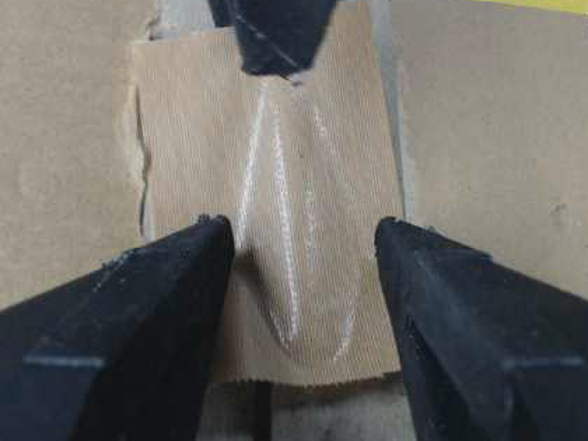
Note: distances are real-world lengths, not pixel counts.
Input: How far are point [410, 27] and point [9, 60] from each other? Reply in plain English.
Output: Measured point to point, point [410, 27] and point [9, 60] are 87 mm apart.
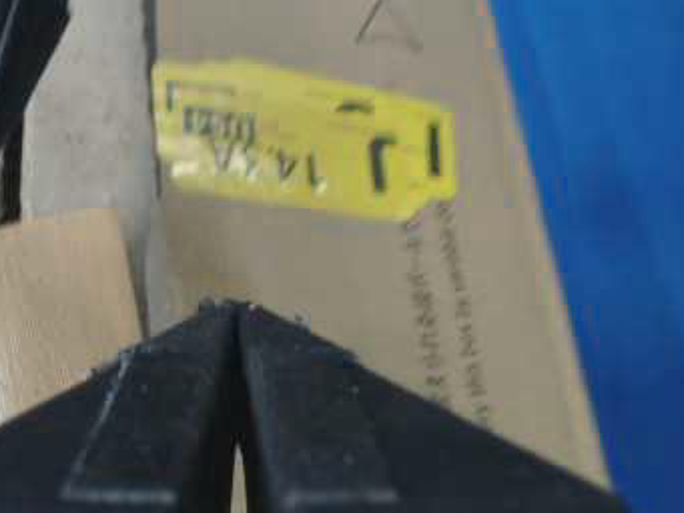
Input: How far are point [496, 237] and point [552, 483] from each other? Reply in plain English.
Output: Measured point to point, point [496, 237] and point [552, 483] are 162 mm apart.
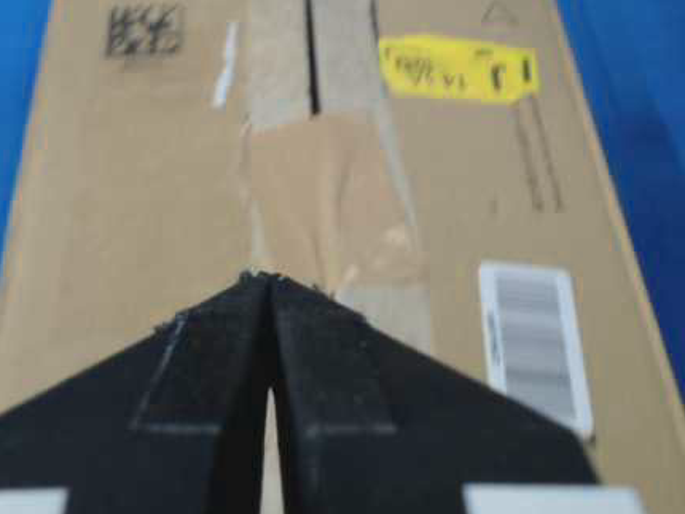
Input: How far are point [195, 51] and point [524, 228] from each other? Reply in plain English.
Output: Measured point to point, point [195, 51] and point [524, 228] are 145 mm apart.
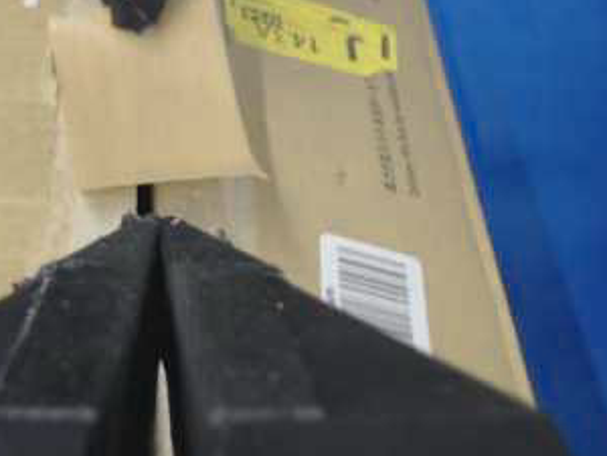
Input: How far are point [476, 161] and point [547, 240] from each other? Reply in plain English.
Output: Measured point to point, point [476, 161] and point [547, 240] are 52 mm apart.
